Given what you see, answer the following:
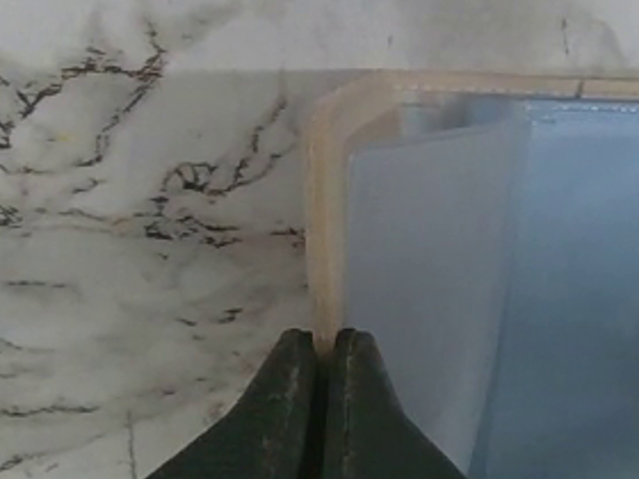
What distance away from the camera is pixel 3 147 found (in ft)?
0.566

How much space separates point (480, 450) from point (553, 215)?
0.053 metres

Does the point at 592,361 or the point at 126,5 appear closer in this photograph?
the point at 126,5

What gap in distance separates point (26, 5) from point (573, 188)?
107mm

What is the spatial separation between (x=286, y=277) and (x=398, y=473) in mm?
109

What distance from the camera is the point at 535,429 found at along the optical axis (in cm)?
21.1

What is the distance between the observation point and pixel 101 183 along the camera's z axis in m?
0.179

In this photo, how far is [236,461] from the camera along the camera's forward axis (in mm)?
93

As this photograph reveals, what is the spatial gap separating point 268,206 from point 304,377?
0.073 meters

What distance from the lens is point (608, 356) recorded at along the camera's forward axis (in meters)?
0.209

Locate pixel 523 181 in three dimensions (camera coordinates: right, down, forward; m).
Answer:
(0.040, -0.011, 0.192)

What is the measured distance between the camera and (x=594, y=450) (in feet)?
0.708

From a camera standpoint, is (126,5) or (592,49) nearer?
(126,5)

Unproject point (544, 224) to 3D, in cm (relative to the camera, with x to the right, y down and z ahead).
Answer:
(4.5, -0.3, 19.5)

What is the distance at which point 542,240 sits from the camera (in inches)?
7.73

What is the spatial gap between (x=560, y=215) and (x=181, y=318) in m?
0.077

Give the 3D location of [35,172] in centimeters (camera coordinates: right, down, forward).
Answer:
(-4.9, -1.2, 17.6)

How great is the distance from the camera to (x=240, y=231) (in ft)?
0.622

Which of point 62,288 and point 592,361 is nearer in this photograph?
point 62,288

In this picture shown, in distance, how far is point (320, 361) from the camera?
0.437 ft

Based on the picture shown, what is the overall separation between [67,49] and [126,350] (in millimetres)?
58
